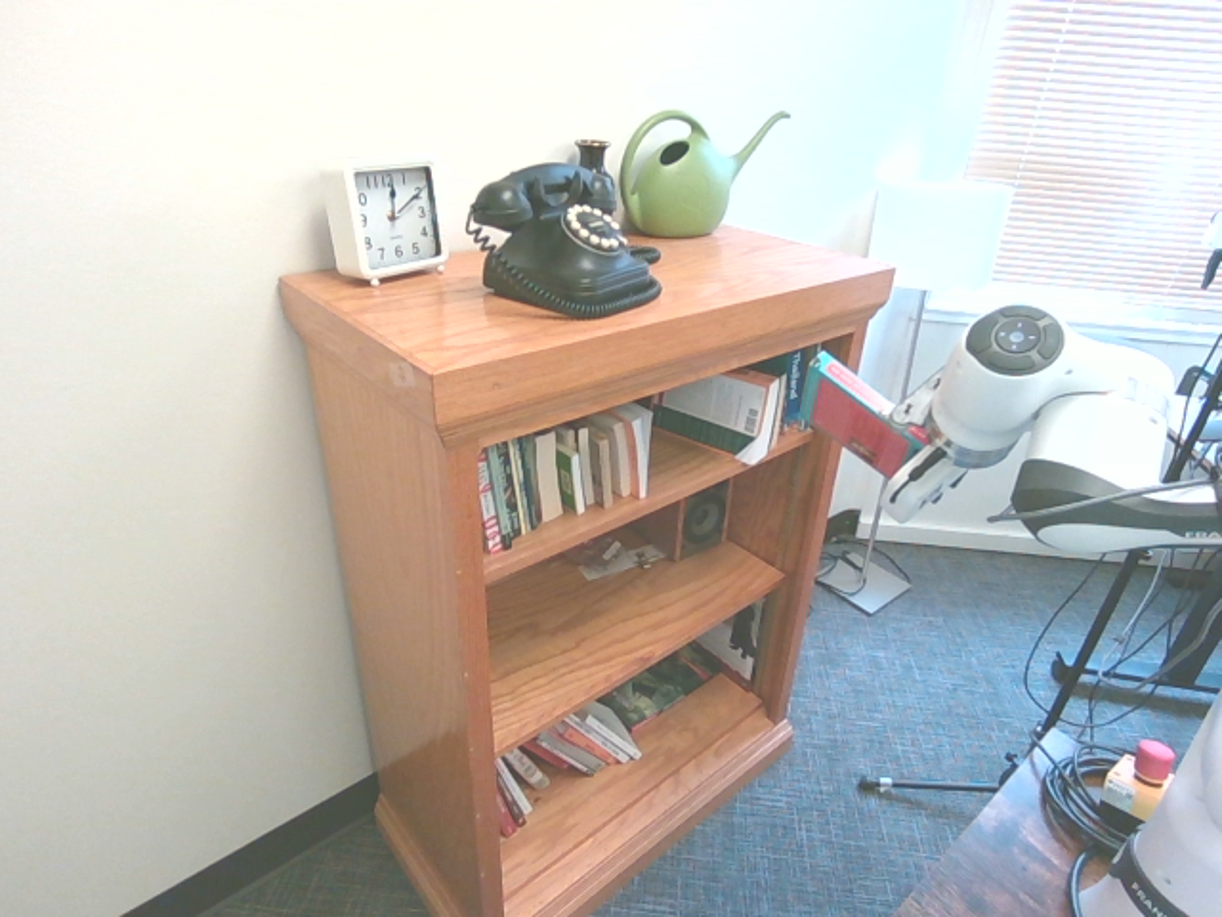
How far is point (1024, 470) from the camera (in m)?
0.631
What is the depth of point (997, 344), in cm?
61.8
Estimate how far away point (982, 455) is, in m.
0.722
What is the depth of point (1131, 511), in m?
0.569
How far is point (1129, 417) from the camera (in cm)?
60.3
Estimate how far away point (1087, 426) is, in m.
0.608
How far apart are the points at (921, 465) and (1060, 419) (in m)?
0.148
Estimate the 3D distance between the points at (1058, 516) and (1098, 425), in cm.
8.1
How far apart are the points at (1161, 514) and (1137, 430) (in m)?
0.076
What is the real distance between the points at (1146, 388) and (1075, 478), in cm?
9.8
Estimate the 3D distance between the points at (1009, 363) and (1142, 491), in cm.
13.3
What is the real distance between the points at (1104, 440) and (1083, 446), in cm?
1.5
